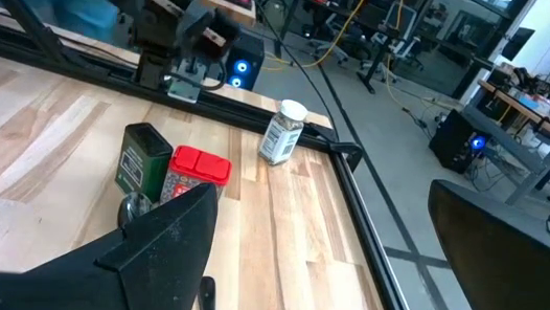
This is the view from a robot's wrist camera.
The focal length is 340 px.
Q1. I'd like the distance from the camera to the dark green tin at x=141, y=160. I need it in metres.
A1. I'd estimate 0.370 m.

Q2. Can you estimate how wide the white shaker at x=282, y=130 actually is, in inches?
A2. The white shaker at x=282, y=130: about 2.1 in.

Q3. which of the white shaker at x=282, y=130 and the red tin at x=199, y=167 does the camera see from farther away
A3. Farther: the white shaker

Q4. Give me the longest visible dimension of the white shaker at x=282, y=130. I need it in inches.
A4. About 4.5 in.

